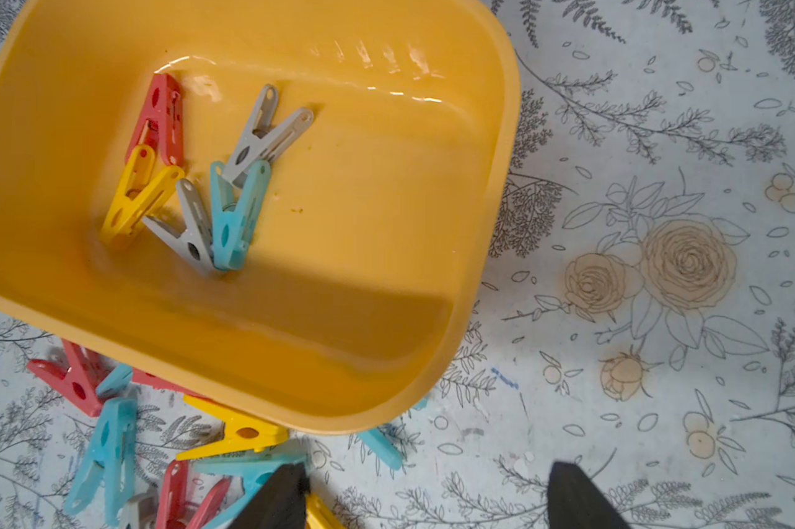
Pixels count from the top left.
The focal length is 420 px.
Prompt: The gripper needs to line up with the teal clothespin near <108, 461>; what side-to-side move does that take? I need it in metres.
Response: About 0.163 metres to the left.

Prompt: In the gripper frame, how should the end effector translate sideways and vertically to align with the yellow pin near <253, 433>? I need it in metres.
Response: The sideways and vertical offset from the gripper's axis to the yellow pin near <253, 433> is 0.086 metres to the left and 0.078 metres down.

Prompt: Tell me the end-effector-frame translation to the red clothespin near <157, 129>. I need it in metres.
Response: You'd move 0.162 metres to the left, 0.037 metres up and 0.187 metres forward.

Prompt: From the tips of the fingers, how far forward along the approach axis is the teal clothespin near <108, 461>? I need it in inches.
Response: The teal clothespin near <108, 461>: 3.1 inches.

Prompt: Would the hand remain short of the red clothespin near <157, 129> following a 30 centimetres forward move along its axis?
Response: no

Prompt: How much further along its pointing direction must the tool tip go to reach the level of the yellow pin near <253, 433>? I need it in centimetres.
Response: 8.1 centimetres in the pointing direction.

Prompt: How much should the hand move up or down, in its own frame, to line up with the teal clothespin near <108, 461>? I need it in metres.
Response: The gripper should go 0.096 metres down.

